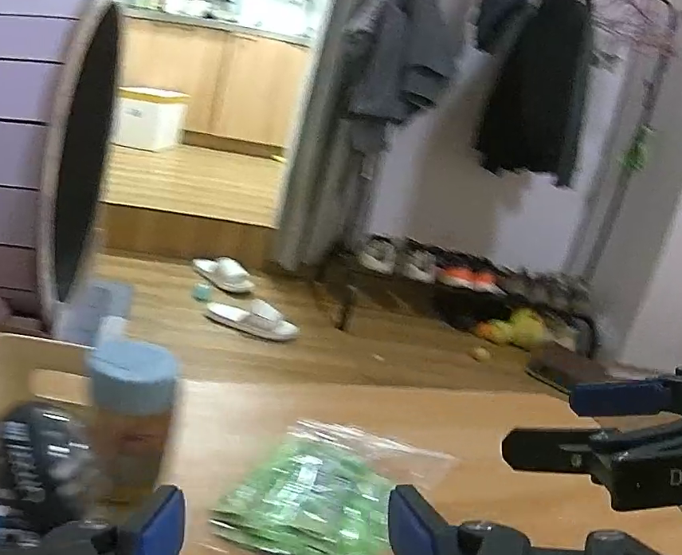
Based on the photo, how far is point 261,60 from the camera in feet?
10.66

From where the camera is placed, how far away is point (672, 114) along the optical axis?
187.1 cm

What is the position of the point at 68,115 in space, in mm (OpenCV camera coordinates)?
(-741, -473, 1486)

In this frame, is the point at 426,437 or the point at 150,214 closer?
the point at 426,437

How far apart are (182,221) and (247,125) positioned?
4.827 feet

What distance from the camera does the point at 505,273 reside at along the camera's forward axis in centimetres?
205.4

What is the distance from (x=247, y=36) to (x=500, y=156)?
188.4 cm

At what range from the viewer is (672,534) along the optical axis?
1.294 ft

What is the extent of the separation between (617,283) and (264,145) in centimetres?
213.8

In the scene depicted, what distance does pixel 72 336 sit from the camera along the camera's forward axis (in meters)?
1.32

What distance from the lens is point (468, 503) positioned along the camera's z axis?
0.38 m

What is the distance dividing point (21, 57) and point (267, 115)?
255.1 cm

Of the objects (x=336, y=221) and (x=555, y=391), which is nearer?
(x=555, y=391)

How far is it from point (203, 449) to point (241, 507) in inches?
2.61

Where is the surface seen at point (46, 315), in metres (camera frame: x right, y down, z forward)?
(-0.561, 0.061, 1.036)

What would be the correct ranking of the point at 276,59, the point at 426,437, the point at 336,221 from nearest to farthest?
the point at 426,437
the point at 336,221
the point at 276,59

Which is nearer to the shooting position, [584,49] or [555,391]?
[584,49]

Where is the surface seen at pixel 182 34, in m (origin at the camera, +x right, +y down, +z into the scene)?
(-0.872, -1.424, 3.142)

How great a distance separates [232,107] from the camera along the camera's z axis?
130.49 inches

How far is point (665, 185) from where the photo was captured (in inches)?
74.60

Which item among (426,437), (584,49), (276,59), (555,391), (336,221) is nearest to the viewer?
(426,437)

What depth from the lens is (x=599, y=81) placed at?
2052mm

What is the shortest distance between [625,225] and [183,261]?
1637mm
